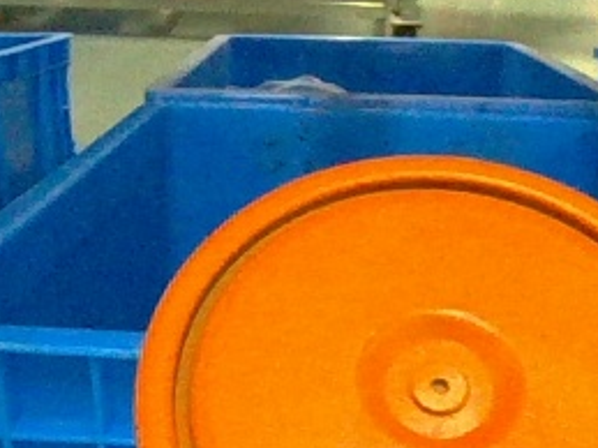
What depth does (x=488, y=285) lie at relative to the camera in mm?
68

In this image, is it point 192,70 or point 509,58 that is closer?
point 192,70

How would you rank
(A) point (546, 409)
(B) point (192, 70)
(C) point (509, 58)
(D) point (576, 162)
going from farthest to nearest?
(C) point (509, 58), (B) point (192, 70), (D) point (576, 162), (A) point (546, 409)

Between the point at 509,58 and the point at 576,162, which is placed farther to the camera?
the point at 509,58

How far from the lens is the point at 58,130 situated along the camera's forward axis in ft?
3.403

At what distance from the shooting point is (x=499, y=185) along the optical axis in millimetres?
71

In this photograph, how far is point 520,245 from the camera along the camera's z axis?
0.070 metres

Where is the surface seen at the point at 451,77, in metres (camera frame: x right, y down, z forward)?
(0.169, -0.160, 1.063)

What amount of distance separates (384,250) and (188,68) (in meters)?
0.760

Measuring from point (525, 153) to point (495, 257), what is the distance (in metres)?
0.604

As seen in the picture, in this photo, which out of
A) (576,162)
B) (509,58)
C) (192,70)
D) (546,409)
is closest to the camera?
(546,409)

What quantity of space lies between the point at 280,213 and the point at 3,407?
7.60 inches

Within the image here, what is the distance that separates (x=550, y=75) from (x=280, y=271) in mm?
872

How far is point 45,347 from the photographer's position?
23.3cm

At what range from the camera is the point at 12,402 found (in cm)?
24.4

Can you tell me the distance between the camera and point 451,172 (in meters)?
0.072

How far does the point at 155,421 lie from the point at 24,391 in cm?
19.4

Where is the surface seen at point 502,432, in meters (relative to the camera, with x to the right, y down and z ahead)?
(0.014, 0.014, 0.063)

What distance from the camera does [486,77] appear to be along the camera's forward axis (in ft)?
3.500

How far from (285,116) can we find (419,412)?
592 millimetres

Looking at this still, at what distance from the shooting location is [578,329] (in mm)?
66

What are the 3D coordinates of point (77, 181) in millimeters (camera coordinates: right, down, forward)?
(-100, -18, 421)
